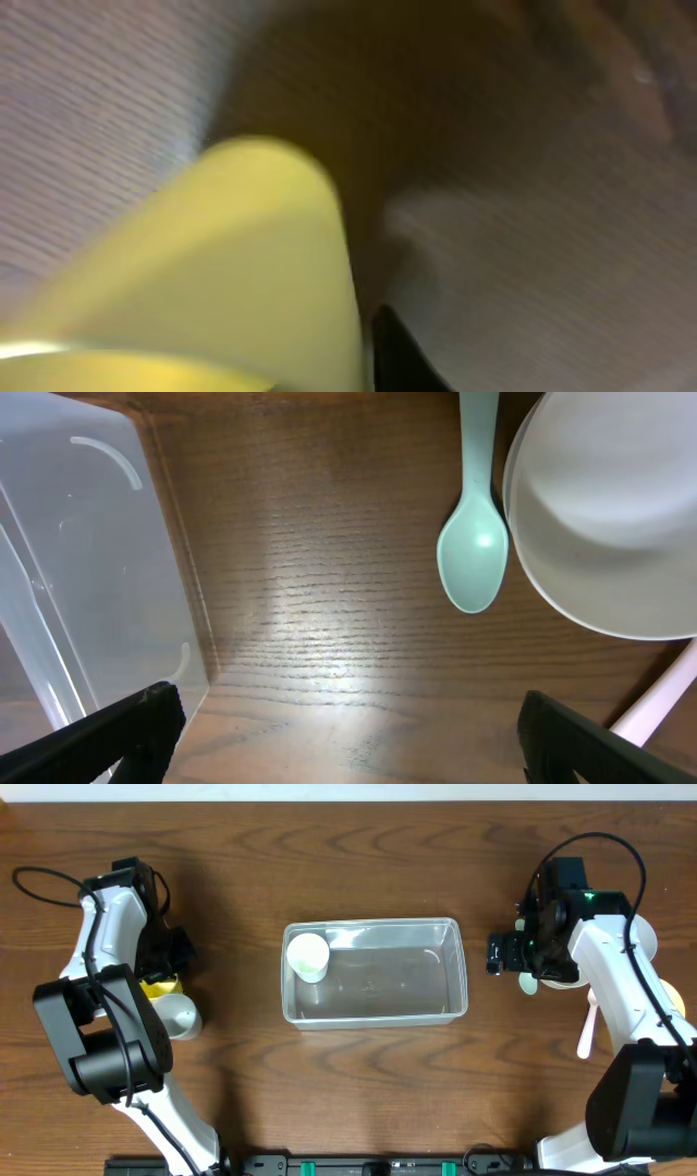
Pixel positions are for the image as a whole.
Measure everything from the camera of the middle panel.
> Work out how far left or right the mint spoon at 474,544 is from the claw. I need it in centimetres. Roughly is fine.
right: 6 centimetres
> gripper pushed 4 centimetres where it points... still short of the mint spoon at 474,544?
yes
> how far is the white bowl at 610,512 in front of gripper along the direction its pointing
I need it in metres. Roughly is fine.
0.09 metres
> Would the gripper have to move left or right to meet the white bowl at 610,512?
right
